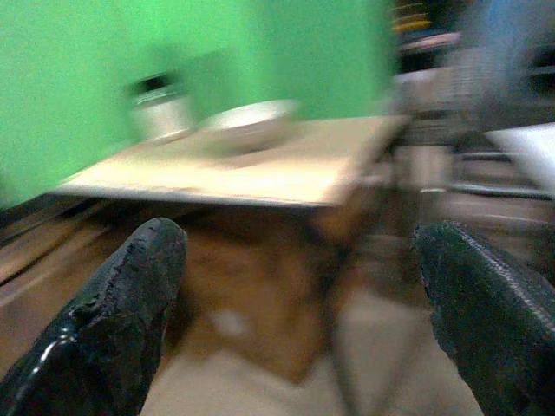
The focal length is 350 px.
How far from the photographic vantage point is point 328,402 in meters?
0.816

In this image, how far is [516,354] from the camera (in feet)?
0.200

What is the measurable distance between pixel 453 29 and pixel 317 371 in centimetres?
89.6

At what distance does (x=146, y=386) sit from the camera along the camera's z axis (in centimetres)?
7.4

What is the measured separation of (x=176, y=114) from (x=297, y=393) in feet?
2.422

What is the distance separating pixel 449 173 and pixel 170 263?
944mm

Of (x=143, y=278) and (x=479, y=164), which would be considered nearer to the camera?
(x=143, y=278)

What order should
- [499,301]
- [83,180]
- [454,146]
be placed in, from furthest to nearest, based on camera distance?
[454,146] > [83,180] > [499,301]

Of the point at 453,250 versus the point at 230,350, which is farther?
the point at 230,350

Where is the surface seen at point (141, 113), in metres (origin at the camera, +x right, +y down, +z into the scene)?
(-0.331, -0.219, 0.839)

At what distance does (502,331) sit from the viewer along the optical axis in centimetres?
6.4

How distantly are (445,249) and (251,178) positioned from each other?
1.402 ft

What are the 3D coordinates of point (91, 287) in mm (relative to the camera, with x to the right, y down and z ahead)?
(-36, 16, 66)

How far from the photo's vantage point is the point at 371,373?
2.806ft

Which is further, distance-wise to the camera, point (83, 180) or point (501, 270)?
point (83, 180)

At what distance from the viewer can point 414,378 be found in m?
0.820

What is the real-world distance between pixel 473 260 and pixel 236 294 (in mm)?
782

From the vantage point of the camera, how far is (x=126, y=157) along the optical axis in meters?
0.817

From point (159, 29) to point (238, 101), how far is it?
26.1 cm

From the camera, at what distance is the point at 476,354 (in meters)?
0.073

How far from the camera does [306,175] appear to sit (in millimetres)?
464

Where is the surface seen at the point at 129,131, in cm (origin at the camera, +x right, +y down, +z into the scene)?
(-37.3, -18.3, 86.8)

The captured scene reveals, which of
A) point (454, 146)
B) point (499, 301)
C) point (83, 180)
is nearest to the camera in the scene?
point (499, 301)
